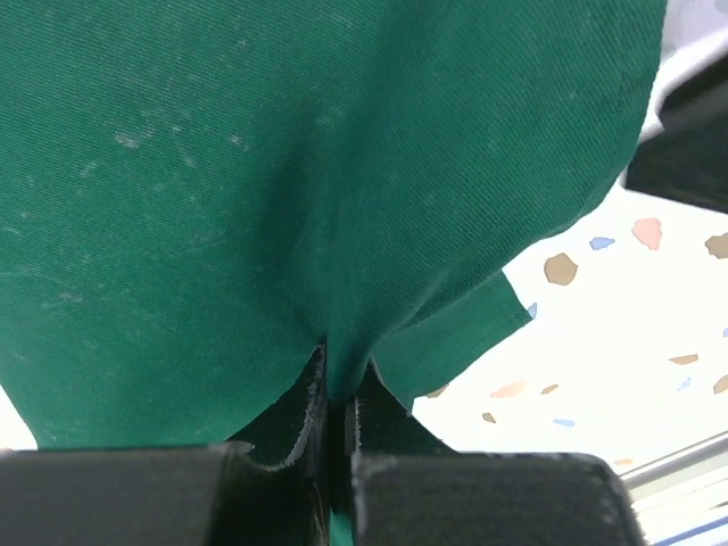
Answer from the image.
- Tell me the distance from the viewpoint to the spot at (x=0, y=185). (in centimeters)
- 12.6 centimeters
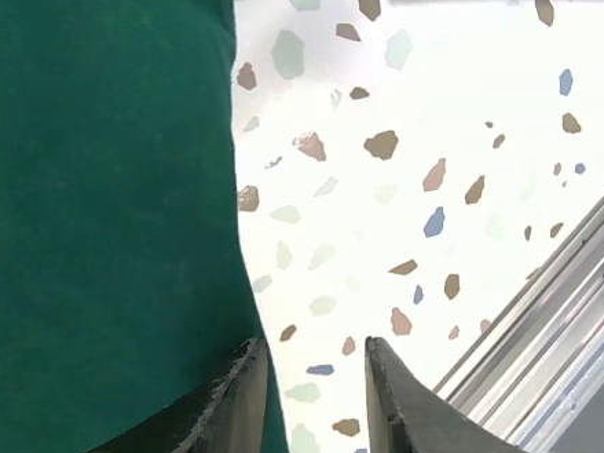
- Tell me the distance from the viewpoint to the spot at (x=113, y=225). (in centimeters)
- 15.2 centimeters
